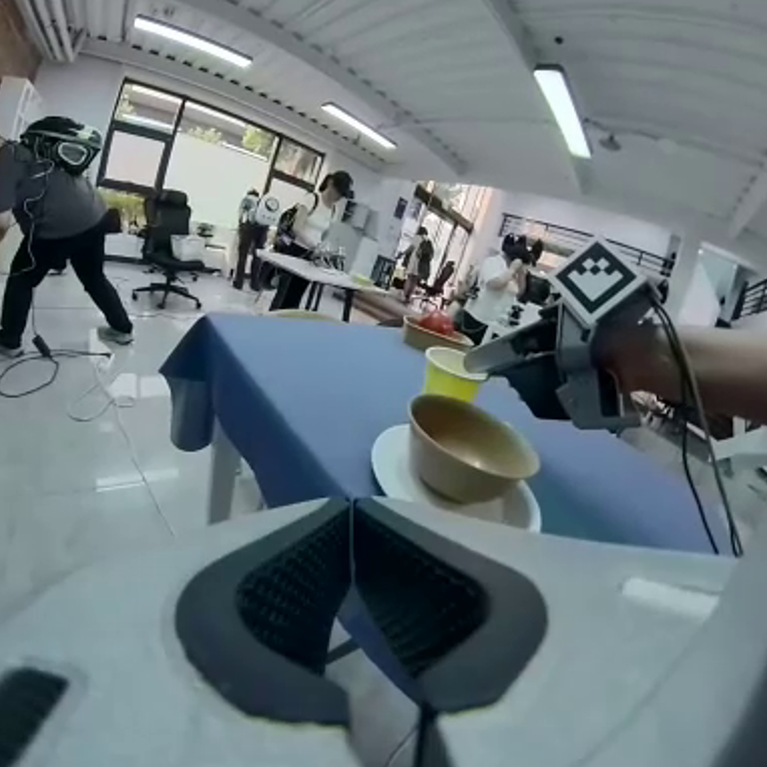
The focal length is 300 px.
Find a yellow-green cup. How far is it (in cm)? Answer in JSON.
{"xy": [462, 388], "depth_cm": 31.9}
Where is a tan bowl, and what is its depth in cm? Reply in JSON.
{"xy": [454, 470], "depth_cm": 20.2}
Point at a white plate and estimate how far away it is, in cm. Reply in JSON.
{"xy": [517, 508], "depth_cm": 22.0}
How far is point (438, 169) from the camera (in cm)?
455.5
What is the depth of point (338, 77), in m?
2.578
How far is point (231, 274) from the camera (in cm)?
442.4
